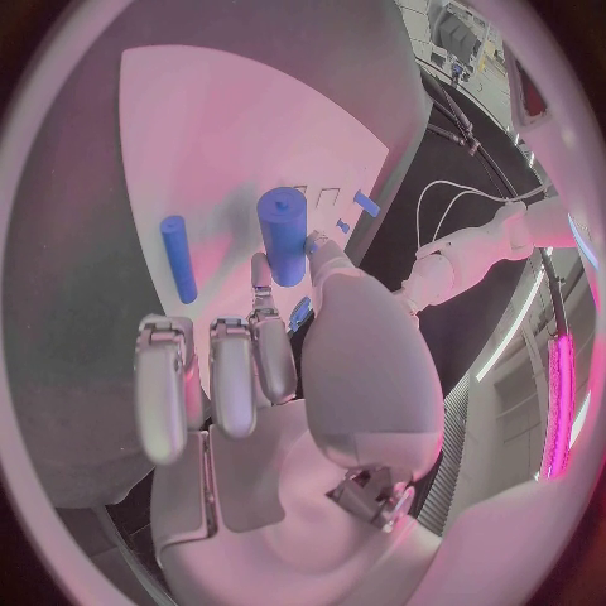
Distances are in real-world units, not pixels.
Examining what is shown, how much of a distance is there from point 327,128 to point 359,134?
7.2cm

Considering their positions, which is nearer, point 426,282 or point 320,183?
point 320,183

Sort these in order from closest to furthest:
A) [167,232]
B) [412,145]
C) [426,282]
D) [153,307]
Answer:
[167,232], [153,307], [426,282], [412,145]

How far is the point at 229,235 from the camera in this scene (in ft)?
0.40

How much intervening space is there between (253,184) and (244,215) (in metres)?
0.02

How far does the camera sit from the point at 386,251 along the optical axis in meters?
0.71

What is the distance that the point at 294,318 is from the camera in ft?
1.28

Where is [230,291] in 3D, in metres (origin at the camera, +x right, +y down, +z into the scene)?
(-0.066, -0.008, 0.162)

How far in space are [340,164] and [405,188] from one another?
601mm

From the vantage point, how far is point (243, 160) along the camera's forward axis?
0.09 m

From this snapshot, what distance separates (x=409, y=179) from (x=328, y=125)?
0.65m

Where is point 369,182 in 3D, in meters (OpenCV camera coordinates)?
(0.133, -0.177, 0.272)

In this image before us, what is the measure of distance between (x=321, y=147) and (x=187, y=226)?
12.8 cm

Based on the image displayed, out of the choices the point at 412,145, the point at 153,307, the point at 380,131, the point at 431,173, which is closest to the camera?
the point at 153,307

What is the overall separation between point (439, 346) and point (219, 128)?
4.019 ft

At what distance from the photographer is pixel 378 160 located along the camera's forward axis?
247mm

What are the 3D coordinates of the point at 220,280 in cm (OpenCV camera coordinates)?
(-6.8, -1.5, 14.2)

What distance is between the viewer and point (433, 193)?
496 mm

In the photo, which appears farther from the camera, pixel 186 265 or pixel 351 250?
pixel 351 250

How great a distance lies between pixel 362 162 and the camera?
20.9 centimetres

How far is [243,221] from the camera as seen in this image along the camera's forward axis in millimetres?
124

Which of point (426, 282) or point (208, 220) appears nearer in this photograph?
point (208, 220)

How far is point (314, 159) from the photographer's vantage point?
140 mm
